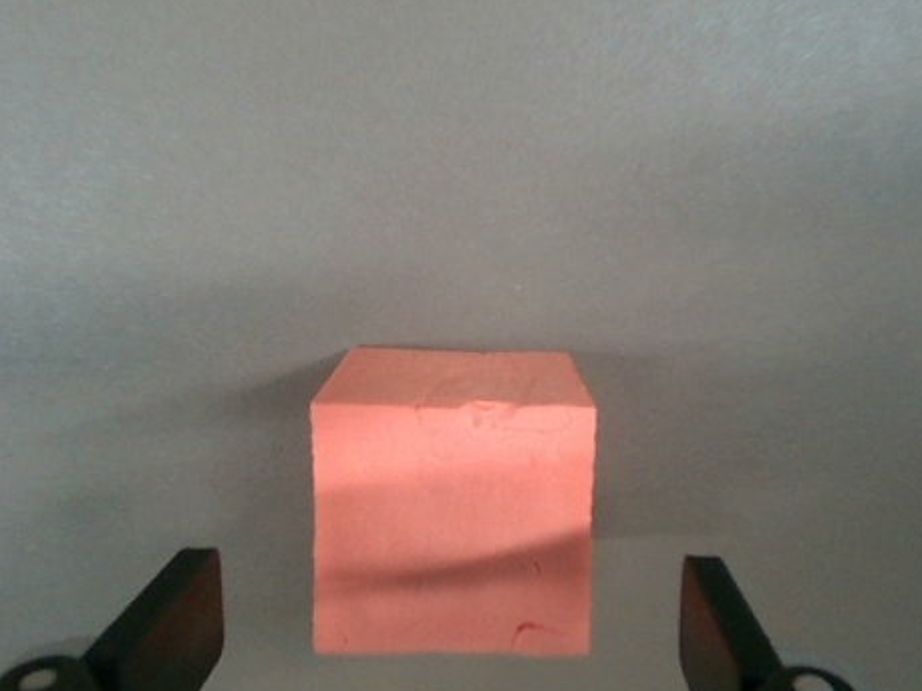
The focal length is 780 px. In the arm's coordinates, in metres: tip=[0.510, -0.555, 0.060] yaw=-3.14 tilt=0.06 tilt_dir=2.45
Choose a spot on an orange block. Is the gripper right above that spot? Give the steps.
Orange block: pixel (451, 458)
Where the gripper would land: (453, 578)
Gap right in the image ≈ 0.000 m
Gap up in the image ≈ 0.028 m
Image right, in the arm's axes = (cos(yaw), sin(yaw)) = (cos(-3.14), sin(-3.14)) = (-1.000, -0.002)
Image up, in the arm's axes = (-sin(yaw), cos(yaw)) = (0.002, -1.000)
Move = gap right × image right + gap up × image up = 0.000 × (-1.000, -0.002) + 0.028 × (0.002, -1.000) = (0.000, -0.028) m
New position = tip + move = (0.510, -0.555) + (0.000, -0.028) = (0.510, -0.583) m
Distance to move = √(0.000² + (-0.028)²) = 0.028 m
Lined up (within 0.02 m)? 0.028 ≥ 0.02, so no
